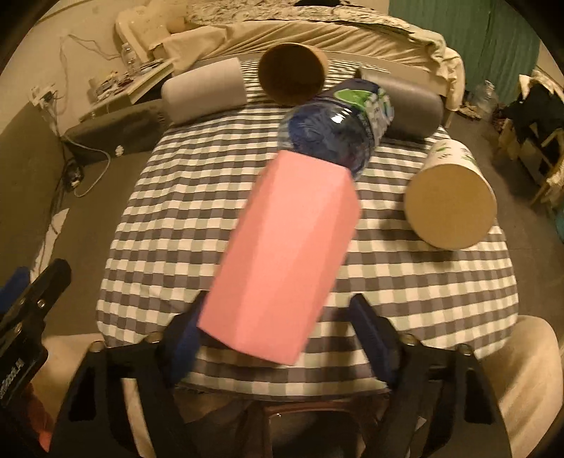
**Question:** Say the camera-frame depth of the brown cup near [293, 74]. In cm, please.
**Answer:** I'd say 23.7 cm.

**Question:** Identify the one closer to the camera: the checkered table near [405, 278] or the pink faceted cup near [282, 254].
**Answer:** It's the pink faceted cup.

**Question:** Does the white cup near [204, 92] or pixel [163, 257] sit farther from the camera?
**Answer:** Farther: the white cup near [204, 92]

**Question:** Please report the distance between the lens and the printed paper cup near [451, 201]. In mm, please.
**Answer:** Roughly 108 mm from the viewpoint.

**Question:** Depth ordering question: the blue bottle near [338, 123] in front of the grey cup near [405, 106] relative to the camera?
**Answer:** Yes.

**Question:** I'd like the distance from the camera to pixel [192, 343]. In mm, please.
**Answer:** 79 mm from the camera.

